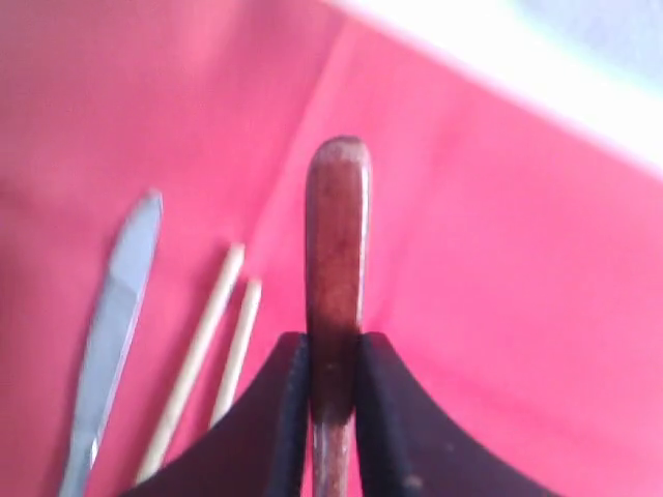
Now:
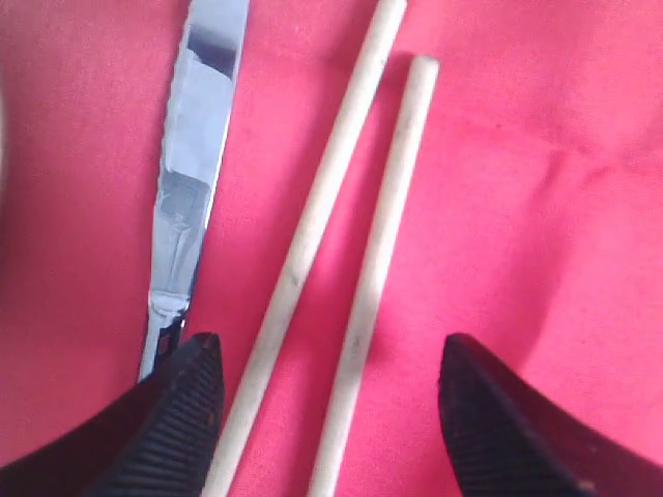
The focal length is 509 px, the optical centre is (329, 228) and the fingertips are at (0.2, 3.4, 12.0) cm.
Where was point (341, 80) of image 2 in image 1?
[203, 294]
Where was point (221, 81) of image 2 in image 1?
[132, 294]
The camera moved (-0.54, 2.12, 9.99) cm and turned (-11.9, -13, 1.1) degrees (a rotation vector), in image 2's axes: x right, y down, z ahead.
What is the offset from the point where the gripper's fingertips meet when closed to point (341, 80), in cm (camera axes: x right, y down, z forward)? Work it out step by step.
Match in image 1: (203, 294)
Lens distortion: small
Corrected for the turn = (203, 294) rotated by (11.9, 13, -1.1) degrees = (322, 188)
Parallax in y = 188 − 80 = 108 px
Pixels from centre = 188 − 228 = -40 px
Depth = (focal length × move down − pixels from centre × move ahead) ÷ parallax = (509 × 2.12 − (-40) × 9.99) ÷ 108 = (1079.08 − (-399.6)) ÷ 108 = 1478.68 ÷ 108 = 13.7 cm
Right of the camera = (x − centre x) × depth ÷ focal length = (341 − 329) × 13.7 ÷ 509 = 0.3 cm
Down from the camera = (y − centre y) × depth ÷ focal length = (80 − 228) × 13.7 ÷ 509 = -4.0 cm
Offset = (right, down, depth) − fingertips = (0.3, -4.0, 13.7) − (0.2, 3.4, 12.0) = (0.1, -7.4, 1.7) cm
Would closing now pinch that exact spot? no
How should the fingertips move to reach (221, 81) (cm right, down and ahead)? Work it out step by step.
Match in image 1: (132, 294)
Lens distortion: small
Corrected for the turn = (132, 294) rotated by (11.9, 13, -1.1) degrees = (257, 189)
Parallax in y = 189 − 81 = 108 px
Pixels from centre = 189 − 228 = -39 px
Depth = (focal length × move down − pixels from centre × move ahead) ÷ parallax = (509 × 2.12 − (-39) × 9.99) ÷ 108 = (1079.08 − (-389.61)) ÷ 108 = 1468.69 ÷ 108 = 13.6 cm
Right of the camera = (x − centre x) × depth ÷ focal length = (221 − 329) × 13.6 ÷ 509 = -2.9 cm
Down from the camera = (y − centre y) × depth ÷ focal length = (81 − 228) × 13.6 ÷ 509 = -3.9 cm
Offset = (right, down, depth) − fingertips = (-2.9, -3.9, 13.6) − (0.2, 3.4, 12.0) = (-3.1, -7.3, 1.6) cm
Would closing now pinch that exact spot? no
